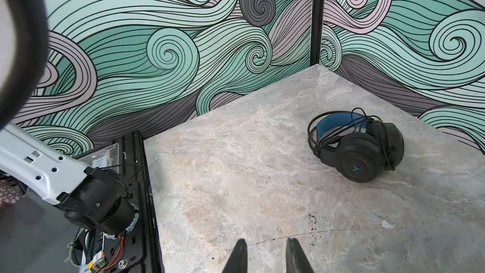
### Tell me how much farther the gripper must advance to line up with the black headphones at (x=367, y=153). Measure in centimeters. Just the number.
26.5

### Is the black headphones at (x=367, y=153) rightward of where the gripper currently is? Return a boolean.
true

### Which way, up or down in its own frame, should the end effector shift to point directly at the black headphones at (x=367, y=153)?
down

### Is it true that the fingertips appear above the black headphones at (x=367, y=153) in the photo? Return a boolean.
false

